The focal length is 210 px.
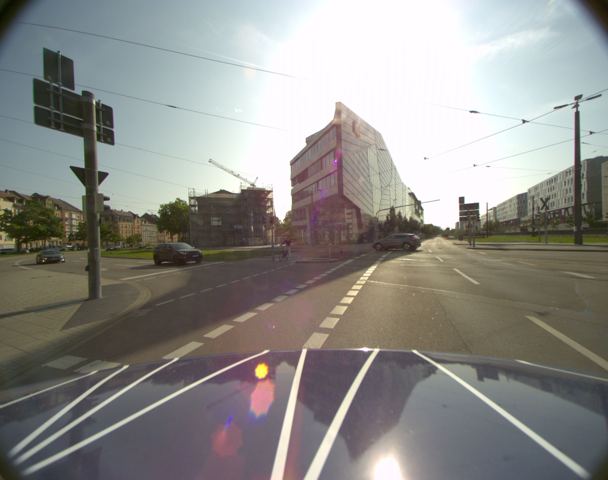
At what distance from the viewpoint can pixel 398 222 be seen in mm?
46129

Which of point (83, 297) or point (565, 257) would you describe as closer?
point (83, 297)

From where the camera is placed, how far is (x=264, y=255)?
2023 centimetres

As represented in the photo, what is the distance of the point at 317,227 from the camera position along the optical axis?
43821 millimetres

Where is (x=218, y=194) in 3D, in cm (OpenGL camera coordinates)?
(-2324, 1269, -5718)

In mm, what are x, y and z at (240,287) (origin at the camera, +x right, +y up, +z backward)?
(-2396, -1668, -7904)

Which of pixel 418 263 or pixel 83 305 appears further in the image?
pixel 418 263

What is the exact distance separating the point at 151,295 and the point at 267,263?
26.0ft

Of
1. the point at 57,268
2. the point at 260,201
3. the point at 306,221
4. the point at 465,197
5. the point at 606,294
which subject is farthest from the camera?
the point at 260,201

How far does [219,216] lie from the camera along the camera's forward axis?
181 feet

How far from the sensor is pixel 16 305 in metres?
6.38

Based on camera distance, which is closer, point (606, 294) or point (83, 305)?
point (606, 294)

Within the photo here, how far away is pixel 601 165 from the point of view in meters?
76.0

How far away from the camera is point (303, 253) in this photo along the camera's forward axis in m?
23.2

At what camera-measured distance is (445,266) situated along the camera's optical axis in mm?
10280

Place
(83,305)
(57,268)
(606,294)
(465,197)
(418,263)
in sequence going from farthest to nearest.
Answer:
1. (465,197)
2. (57,268)
3. (418,263)
4. (83,305)
5. (606,294)

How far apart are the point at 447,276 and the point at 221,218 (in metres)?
53.7

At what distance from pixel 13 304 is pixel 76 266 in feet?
59.2

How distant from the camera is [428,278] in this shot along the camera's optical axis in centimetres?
766

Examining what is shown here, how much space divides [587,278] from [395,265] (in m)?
6.00

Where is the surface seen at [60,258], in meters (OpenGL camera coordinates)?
(-26.11, -1.69, -22.76)

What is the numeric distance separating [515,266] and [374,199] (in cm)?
3904

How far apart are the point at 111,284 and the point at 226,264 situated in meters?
6.55
